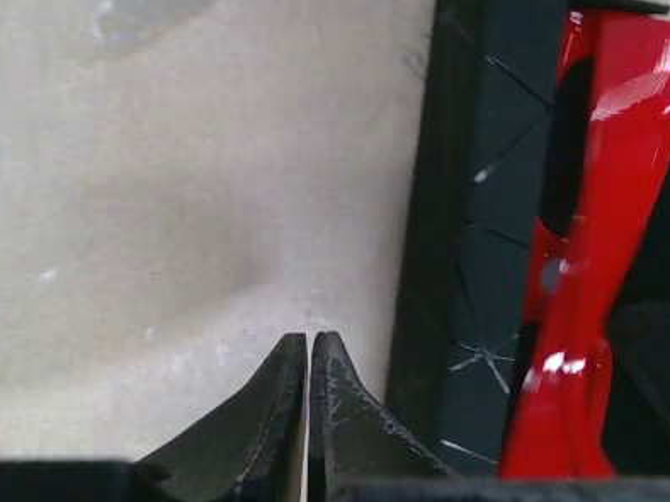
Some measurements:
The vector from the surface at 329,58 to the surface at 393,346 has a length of 8.1 cm.
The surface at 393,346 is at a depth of 18.9 cm.
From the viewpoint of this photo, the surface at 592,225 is 16.6 cm away.
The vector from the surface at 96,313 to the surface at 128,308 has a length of 0.7 cm.
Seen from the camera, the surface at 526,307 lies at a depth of 17.2 cm.
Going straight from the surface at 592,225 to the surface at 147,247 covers 11.0 cm.
